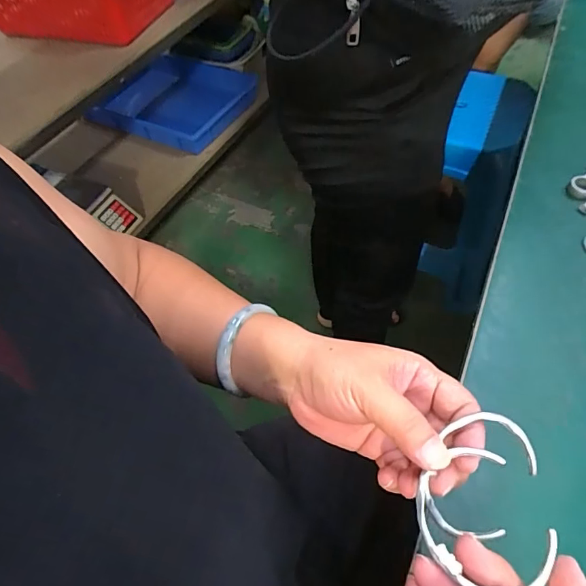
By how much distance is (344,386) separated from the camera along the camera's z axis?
247mm

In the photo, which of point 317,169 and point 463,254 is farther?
point 463,254

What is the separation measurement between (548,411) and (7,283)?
1.165ft

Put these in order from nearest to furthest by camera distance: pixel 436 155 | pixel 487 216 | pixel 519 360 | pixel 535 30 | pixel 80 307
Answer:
pixel 80 307 → pixel 519 360 → pixel 436 155 → pixel 487 216 → pixel 535 30

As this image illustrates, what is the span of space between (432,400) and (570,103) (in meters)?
0.491

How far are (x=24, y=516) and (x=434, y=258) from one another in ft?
3.499

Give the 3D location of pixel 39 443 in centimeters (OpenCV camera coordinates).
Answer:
(-9.5, 5.6, 16.7)

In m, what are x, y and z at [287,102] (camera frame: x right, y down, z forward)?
(-0.007, -0.238, 0.558)

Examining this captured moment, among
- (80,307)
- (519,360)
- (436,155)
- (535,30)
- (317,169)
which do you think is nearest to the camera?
(80,307)

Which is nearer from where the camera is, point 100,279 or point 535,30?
point 100,279

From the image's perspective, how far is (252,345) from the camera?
29.9 cm

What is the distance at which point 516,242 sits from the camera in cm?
43.0

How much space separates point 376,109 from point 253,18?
1207 millimetres

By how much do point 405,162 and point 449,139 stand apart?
1.394 ft

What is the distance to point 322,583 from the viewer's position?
0.411 meters

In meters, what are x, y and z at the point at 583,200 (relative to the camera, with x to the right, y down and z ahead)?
(0.295, -0.093, 0.453)

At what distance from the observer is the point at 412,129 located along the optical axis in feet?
1.728

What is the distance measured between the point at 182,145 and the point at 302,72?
913 millimetres

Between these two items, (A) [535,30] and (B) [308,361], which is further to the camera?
(A) [535,30]

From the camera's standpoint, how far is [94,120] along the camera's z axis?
4.563ft

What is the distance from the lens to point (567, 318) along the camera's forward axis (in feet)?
1.257

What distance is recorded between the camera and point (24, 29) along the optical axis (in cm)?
101.8

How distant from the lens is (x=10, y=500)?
0.153m
